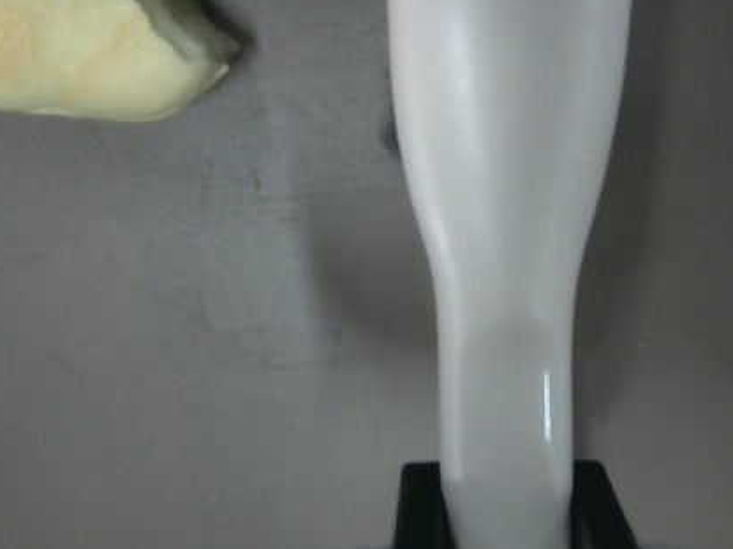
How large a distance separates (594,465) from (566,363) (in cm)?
2.7

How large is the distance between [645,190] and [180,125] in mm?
102

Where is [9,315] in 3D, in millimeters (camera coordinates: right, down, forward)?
(-80, 9, 193)

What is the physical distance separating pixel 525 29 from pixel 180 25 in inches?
2.88

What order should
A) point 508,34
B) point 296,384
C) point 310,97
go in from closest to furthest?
point 508,34 < point 310,97 < point 296,384

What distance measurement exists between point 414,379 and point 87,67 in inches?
3.76

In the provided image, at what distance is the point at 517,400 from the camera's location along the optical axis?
0.448 feet

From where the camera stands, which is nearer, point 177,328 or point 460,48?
point 460,48

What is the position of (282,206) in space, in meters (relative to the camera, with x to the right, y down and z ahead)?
(-0.018, -0.015, 0.181)

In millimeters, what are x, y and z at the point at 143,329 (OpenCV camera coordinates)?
(-50, 12, 192)

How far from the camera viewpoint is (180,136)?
179mm

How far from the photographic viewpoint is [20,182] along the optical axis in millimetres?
183

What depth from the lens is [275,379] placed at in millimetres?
193

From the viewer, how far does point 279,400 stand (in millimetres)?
194

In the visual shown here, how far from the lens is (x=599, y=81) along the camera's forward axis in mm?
125

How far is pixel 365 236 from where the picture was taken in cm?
18.0

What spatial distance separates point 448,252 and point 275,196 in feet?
0.19

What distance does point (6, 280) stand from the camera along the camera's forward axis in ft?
0.62

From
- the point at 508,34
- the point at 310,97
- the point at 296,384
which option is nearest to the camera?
the point at 508,34

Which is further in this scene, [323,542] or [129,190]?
[323,542]

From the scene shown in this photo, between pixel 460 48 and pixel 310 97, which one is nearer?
pixel 460 48

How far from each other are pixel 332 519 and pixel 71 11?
12.7 centimetres

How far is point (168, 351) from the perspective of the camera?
0.19m
